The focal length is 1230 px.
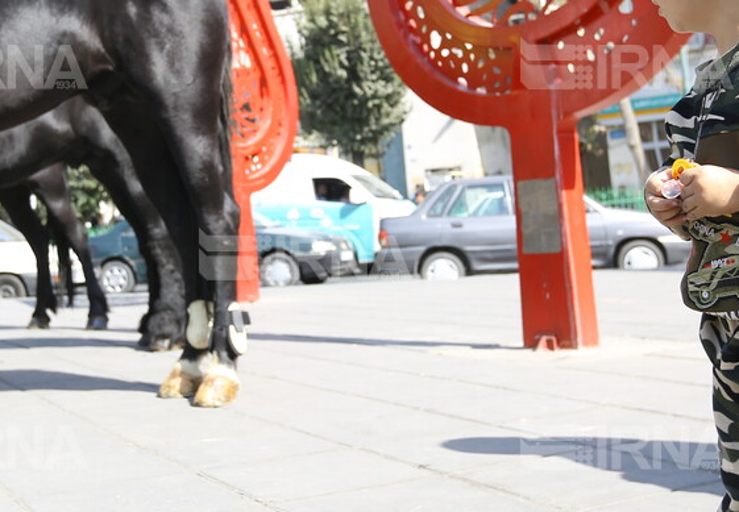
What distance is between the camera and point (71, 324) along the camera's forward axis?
36.1ft

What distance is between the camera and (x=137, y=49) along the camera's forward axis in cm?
540

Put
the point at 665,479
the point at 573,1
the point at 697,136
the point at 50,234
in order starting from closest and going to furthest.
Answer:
the point at 697,136 → the point at 665,479 → the point at 573,1 → the point at 50,234

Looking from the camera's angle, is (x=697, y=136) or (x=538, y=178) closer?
(x=697, y=136)

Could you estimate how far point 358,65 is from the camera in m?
32.0

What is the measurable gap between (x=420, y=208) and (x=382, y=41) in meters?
11.0

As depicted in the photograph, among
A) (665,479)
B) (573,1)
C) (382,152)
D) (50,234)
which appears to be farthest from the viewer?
(382,152)

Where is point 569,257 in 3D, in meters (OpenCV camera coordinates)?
(1.06, 0.00, 6.64)

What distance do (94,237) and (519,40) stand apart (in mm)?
14455

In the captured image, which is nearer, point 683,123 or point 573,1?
point 683,123

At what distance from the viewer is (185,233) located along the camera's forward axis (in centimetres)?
594

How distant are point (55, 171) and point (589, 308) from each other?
16.3ft

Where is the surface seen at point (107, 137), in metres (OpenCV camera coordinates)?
(-1.87, -0.84, 8.61)

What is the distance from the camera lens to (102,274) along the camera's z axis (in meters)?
19.8

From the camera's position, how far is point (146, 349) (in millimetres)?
8106

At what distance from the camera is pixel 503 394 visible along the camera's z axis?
5.31 m

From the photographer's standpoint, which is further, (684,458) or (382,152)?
(382,152)

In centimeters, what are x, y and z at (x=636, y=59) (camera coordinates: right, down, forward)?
(133, -99, 619)

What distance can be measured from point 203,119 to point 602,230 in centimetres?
1271

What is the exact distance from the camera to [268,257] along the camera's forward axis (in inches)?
762

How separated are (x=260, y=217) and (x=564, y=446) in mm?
15427

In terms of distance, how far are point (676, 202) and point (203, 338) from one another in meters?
3.88

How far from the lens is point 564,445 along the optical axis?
163 inches
